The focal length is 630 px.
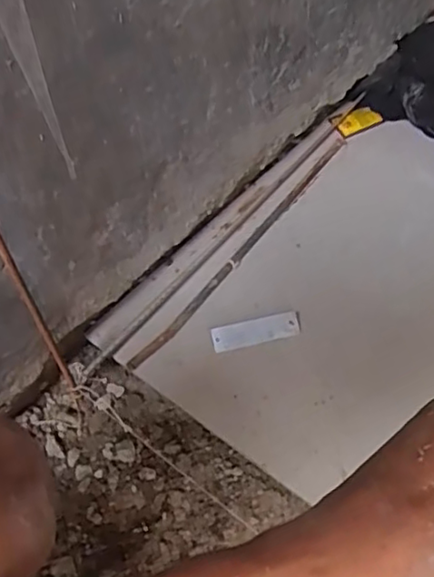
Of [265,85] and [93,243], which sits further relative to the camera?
[265,85]

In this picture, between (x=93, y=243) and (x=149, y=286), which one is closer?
(x=93, y=243)

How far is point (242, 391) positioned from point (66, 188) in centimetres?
29.5

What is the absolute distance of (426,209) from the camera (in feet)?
2.622

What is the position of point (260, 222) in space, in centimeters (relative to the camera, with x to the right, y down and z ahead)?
(5.6, -8.5, 80.8)

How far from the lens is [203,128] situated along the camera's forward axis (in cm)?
65.2

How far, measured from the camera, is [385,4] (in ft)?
2.717

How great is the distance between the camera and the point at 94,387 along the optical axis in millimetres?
718

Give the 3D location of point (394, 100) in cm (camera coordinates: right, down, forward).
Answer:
(26.0, -27.6, 90.4)

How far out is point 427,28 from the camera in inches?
37.68

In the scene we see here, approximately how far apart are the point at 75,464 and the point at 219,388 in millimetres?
173

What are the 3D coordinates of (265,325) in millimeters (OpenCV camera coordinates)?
(55, 41, 705)

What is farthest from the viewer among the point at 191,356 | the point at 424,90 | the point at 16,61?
the point at 424,90

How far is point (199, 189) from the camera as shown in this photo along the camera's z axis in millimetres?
723

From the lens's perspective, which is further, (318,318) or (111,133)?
(318,318)

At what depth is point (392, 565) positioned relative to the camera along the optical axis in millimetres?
222

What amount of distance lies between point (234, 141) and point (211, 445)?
34.4 cm

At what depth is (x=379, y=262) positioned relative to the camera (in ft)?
2.467

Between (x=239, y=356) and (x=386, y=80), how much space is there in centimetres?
49.2

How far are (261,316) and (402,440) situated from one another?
0.455 m

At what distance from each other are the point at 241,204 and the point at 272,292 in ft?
0.498

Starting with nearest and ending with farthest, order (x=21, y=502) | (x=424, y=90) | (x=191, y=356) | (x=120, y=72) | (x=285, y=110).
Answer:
(x=21, y=502) → (x=120, y=72) → (x=191, y=356) → (x=285, y=110) → (x=424, y=90)

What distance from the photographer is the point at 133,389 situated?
2.350 ft
